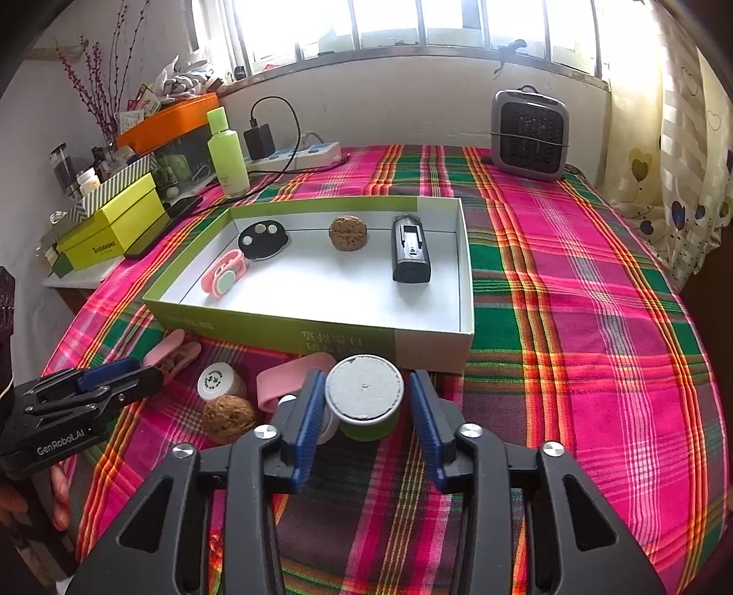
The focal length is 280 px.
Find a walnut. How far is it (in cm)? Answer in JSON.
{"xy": [347, 233], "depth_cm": 22.2}
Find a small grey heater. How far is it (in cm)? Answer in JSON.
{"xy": [529, 135], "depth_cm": 28.6}
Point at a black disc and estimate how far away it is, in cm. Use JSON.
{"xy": [262, 239], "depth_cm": 24.4}
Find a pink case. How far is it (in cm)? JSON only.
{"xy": [223, 278], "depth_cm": 21.5}
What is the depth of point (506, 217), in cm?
25.1
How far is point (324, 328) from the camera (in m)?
0.141
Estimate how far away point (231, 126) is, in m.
0.568
